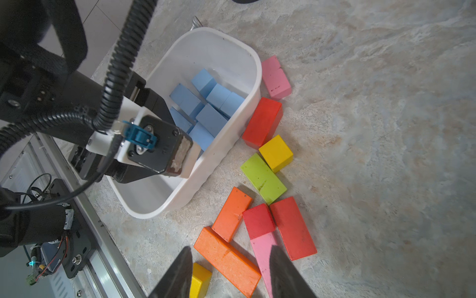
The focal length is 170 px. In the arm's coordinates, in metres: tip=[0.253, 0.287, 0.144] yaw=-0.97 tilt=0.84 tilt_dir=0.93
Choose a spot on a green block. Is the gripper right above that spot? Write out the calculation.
Green block: pixel (268, 184)
Spot straight below the gripper: (262, 235)
Gap right in the image ≈ 0.008 m
Gap up in the image ≈ 0.055 m
Image right, in the arm's axes = (cos(yaw), sin(yaw)) = (cos(-0.97), sin(-0.97)) = (0.565, -0.825)
Image up, in the arm's axes = (-sin(yaw), cos(yaw)) = (0.825, 0.565)
Move = gap right × image right + gap up × image up = 0.008 × (0.565, -0.825) + 0.055 × (0.825, 0.565) = (0.050, 0.024) m
Target = tip + move = (0.253, 0.287) + (0.050, 0.024) = (0.303, 0.311) m
Distance to move = √(0.050² + 0.024²) = 0.055 m
Lined up (within 0.02 m)? 0.055 ≥ 0.02, so no
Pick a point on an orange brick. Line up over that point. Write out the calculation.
Orange brick: pixel (237, 268)
Spot straight below the gripper: (262, 235)
Gap right in the image ≈ -0.036 m
Gap up in the image ≈ -0.036 m
Image right, in the arm's axes = (cos(yaw), sin(yaw)) = (cos(-0.97), sin(-0.97)) = (0.565, -0.825)
Image up, in the arm's axes = (-sin(yaw), cos(yaw)) = (0.825, 0.565)
Move = gap right × image right + gap up × image up = -0.036 × (0.565, -0.825) + (-0.036) × (0.825, 0.565) = (-0.050, 0.009) m
Target = tip + move = (0.253, 0.287) + (-0.050, 0.009) = (0.203, 0.296) m
Distance to move = √((-0.050)² + 0.009²) = 0.051 m
Lined up already (within 0.02 m)? 0.051 ≥ 0.02, so no
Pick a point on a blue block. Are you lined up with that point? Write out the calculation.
Blue block: pixel (204, 82)
Spot straight below the gripper: (262, 235)
Gap right in the image ≈ -0.080 m
Gap up in the image ≈ 0.207 m
Image right, in the arm's axes = (cos(yaw), sin(yaw)) = (cos(-0.97), sin(-0.97)) = (0.565, -0.825)
Image up, in the arm's axes = (-sin(yaw), cos(yaw)) = (0.825, 0.565)
Move = gap right × image right + gap up × image up = -0.080 × (0.565, -0.825) + 0.207 × (0.825, 0.565) = (0.126, 0.183) m
Target = tip + move = (0.253, 0.287) + (0.126, 0.183) = (0.379, 0.470) m
Distance to move = √(0.126² + 0.183²) = 0.222 m
Lined up (within 0.02 m)? 0.222 ≥ 0.02, so no
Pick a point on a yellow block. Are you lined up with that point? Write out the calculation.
Yellow block: pixel (276, 153)
Spot straight below the gripper: (262, 235)
Gap right in the image ≈ 0.022 m
Gap up in the image ≈ 0.087 m
Image right, in the arm's axes = (cos(yaw), sin(yaw)) = (cos(-0.97), sin(-0.97)) = (0.565, -0.825)
Image up, in the arm's axes = (-sin(yaw), cos(yaw)) = (0.825, 0.565)
Move = gap right × image right + gap up × image up = 0.022 × (0.565, -0.825) + 0.087 × (0.825, 0.565) = (0.084, 0.031) m
Target = tip + move = (0.253, 0.287) + (0.084, 0.031) = (0.337, 0.318) m
Distance to move = √(0.084² + 0.031²) = 0.090 m
Lined up (within 0.02 m)? 0.090 ≥ 0.02, so no
